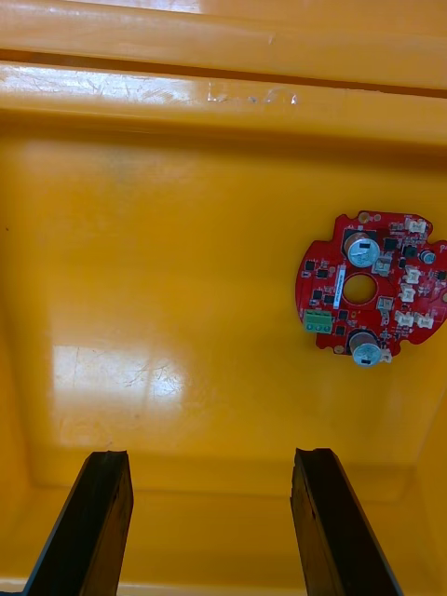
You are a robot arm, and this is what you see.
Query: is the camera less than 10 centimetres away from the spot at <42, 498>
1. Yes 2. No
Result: 2
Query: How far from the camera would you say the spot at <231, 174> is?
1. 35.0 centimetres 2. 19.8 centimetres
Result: 2
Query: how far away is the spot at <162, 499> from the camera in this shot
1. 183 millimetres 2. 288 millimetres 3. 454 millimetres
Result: 2
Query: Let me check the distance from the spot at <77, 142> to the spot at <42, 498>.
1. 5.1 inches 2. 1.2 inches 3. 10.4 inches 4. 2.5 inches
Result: 3
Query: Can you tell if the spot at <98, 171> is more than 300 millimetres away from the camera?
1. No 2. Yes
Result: 1
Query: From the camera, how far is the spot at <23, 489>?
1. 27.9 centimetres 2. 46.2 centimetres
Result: 1
